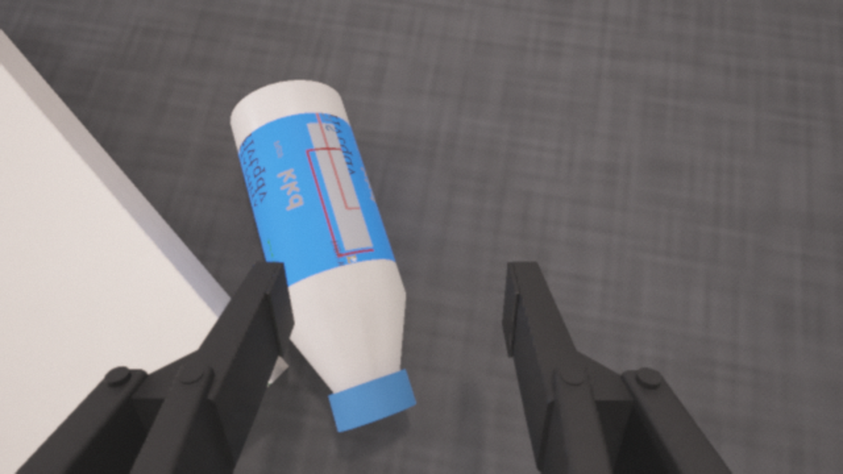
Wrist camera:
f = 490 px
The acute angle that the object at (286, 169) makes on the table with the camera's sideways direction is 71 degrees.
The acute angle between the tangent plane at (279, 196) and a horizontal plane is 21 degrees.
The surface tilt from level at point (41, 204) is 11 degrees.
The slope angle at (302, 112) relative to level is 20 degrees.
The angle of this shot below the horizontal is 75 degrees.
